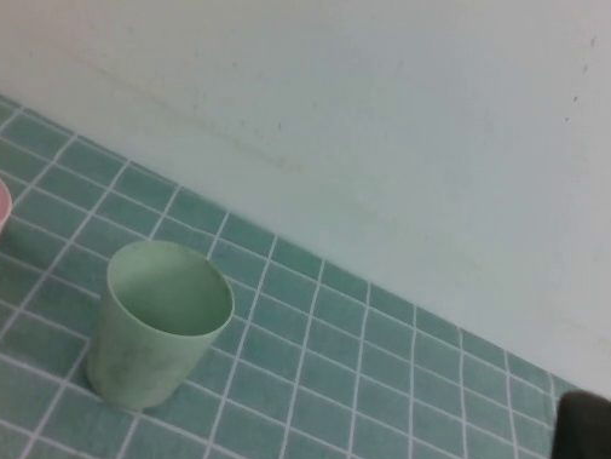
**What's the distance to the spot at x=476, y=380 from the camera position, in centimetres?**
66.3 cm

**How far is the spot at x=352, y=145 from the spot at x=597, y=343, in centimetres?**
31.0 cm

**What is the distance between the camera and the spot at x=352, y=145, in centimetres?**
63.3 cm

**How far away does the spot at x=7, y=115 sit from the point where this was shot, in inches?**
25.0 in

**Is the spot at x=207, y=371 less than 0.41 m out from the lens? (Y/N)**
N

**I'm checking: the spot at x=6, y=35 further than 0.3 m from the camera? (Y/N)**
Y

